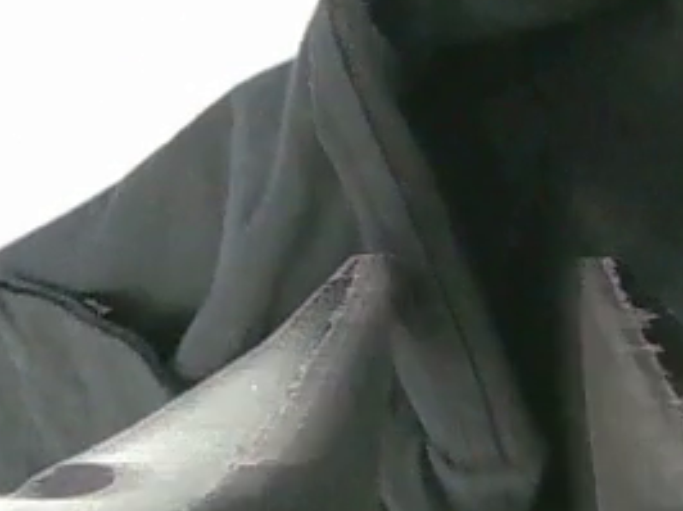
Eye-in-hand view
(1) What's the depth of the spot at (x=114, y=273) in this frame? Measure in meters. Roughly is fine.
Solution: I'd say 0.23 meters.
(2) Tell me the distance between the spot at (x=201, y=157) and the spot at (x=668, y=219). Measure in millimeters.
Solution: approx 102 millimeters
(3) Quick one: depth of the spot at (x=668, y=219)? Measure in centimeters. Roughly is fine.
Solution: I'd estimate 16 centimeters.
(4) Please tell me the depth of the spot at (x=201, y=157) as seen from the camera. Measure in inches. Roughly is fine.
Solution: It's about 9 inches away.
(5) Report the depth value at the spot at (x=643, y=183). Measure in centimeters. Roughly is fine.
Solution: 16 centimeters.
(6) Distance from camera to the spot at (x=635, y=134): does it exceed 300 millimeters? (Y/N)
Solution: N.
